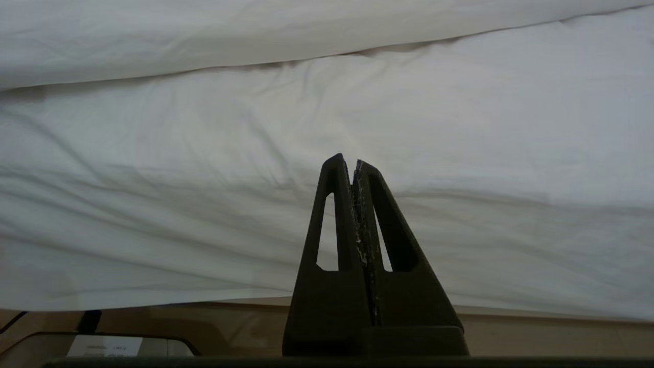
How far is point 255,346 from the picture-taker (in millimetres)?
707

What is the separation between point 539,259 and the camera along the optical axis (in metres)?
0.347

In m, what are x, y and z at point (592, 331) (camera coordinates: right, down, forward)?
(0.594, 0.330, 0.732)

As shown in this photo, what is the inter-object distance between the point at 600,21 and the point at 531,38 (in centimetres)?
11.9

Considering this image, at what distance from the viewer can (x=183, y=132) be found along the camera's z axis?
1.012 ft

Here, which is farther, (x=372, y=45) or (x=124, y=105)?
(x=372, y=45)

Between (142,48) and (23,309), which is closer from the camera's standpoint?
(142,48)

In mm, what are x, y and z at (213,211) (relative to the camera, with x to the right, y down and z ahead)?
(-114, 27, 328)

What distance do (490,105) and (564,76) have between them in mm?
112

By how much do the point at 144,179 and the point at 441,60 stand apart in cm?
33.0

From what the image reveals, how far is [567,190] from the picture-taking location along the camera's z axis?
0.985 feet

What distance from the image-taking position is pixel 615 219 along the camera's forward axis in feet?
1.012

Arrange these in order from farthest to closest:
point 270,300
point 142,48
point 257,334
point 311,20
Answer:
point 257,334
point 270,300
point 311,20
point 142,48

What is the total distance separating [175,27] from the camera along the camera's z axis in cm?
28.6

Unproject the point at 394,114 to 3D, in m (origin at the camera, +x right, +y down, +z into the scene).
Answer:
(0.064, -0.068, 0.317)

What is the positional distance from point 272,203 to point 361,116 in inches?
4.72

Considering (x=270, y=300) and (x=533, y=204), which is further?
(x=270, y=300)

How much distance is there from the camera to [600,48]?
0.396 m

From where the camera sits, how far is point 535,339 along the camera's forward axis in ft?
2.366

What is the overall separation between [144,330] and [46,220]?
18.24 inches

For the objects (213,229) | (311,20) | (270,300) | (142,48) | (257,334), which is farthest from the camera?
(257,334)

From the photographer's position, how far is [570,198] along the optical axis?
301 mm

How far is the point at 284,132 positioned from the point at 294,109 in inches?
1.09
